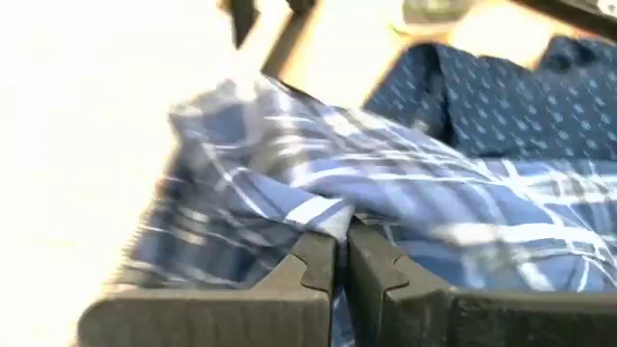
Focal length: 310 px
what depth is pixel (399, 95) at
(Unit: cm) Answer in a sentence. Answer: The range from the camera to pixel (399, 95) is 29.3 centimetres.
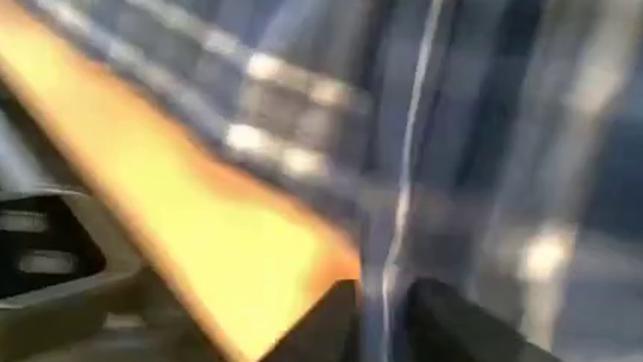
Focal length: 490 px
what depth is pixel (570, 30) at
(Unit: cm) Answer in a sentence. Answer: The range from the camera to pixel (570, 30) is 9.3 centimetres.
